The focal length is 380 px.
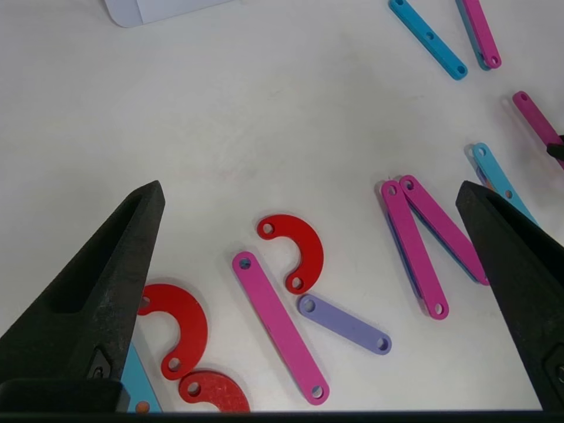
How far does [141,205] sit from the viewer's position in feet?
0.348

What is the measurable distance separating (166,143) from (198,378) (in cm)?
18.6

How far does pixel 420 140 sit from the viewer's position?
14.96 inches

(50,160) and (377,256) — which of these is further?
(377,256)

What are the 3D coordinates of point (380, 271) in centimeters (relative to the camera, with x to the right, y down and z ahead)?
(8.7, 5.3, 33.5)

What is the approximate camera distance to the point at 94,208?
29.1 cm

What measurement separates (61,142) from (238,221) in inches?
6.03

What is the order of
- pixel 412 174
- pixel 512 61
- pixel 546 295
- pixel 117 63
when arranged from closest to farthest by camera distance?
pixel 546 295
pixel 117 63
pixel 412 174
pixel 512 61

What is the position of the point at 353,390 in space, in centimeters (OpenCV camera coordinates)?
(5.8, 14.4, 30.4)

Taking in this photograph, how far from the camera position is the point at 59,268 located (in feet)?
0.905

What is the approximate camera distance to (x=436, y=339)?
1.087ft

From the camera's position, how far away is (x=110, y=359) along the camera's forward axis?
8.2 centimetres

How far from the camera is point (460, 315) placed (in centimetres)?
34.3

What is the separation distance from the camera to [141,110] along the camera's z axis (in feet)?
1.048

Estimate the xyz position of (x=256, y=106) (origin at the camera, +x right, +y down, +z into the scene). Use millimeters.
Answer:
(-23, -97, 346)

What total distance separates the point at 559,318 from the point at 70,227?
299 mm

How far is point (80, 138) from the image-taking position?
11.89 inches

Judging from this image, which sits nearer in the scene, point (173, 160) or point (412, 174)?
point (173, 160)

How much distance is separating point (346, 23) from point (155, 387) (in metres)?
0.381

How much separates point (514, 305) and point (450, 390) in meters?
0.277

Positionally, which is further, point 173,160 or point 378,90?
point 378,90

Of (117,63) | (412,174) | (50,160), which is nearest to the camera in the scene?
(50,160)

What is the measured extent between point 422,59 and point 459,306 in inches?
10.21
